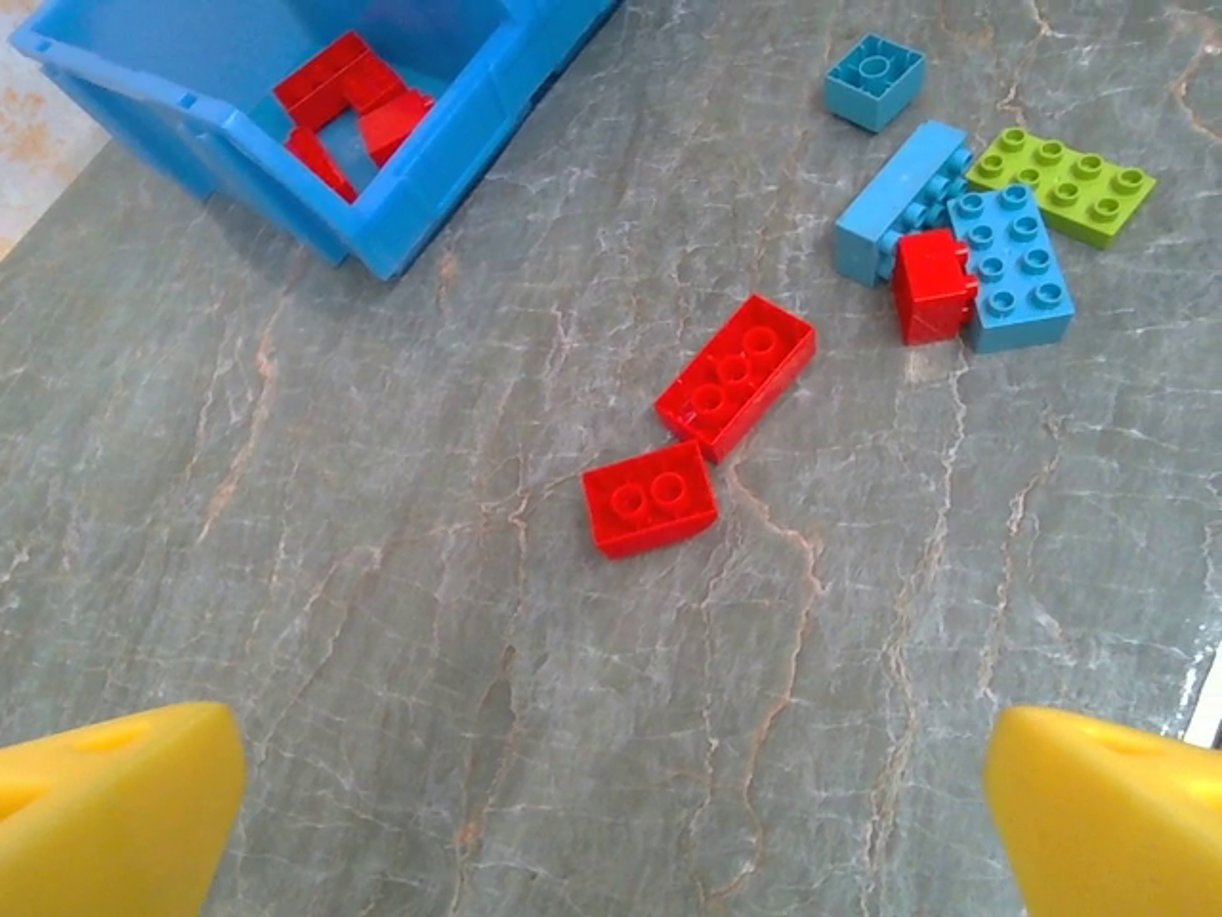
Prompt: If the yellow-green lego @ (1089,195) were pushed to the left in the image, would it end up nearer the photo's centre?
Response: yes

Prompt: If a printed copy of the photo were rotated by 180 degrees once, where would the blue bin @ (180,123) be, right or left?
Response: right

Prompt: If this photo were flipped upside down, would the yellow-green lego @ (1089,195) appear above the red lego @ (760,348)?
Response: no

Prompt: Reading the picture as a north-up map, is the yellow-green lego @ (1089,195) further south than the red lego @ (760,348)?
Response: no

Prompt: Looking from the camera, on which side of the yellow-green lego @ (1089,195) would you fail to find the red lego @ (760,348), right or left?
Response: right

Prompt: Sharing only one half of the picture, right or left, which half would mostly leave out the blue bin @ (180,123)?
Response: right

